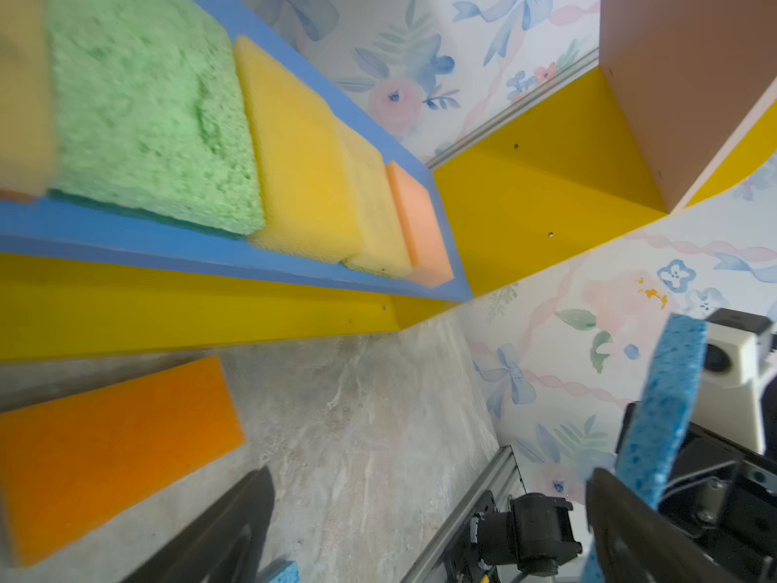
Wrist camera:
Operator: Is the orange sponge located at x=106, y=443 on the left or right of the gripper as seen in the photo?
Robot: Left
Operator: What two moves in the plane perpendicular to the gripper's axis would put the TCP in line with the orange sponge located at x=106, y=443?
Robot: Left by 0.186 m and down by 0.067 m
